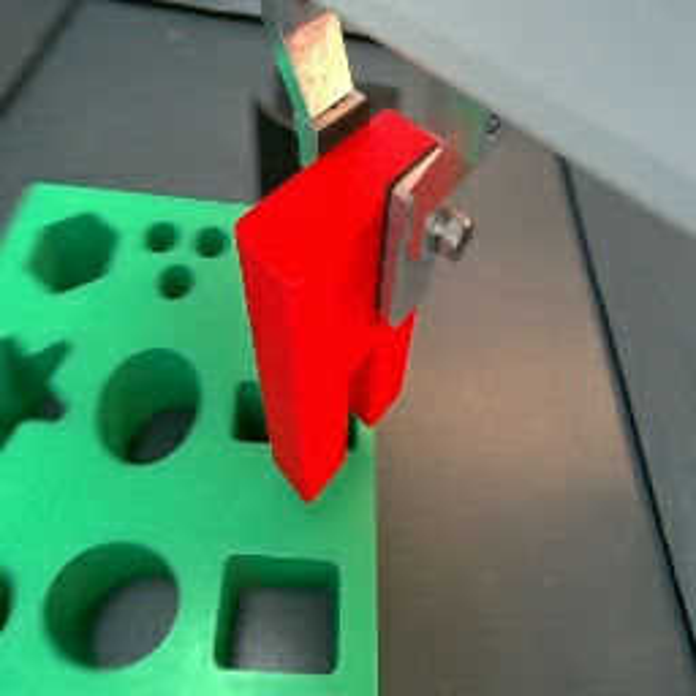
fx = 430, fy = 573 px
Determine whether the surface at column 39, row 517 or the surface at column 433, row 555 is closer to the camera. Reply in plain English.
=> Looking at the surface at column 39, row 517 and the surface at column 433, row 555, what sits nearer the lens is the surface at column 39, row 517.
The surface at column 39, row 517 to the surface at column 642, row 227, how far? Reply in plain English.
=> A string stretched from the surface at column 39, row 517 to the surface at column 642, row 227 would measure 17.1 inches.
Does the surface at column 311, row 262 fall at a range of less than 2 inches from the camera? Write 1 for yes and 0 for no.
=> 0
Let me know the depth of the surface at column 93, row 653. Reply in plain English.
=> The distance between the lens and the surface at column 93, row 653 is 8.3 inches.
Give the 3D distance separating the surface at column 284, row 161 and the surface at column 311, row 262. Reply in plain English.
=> The distance from the surface at column 284, row 161 to the surface at column 311, row 262 is 9.7 inches.
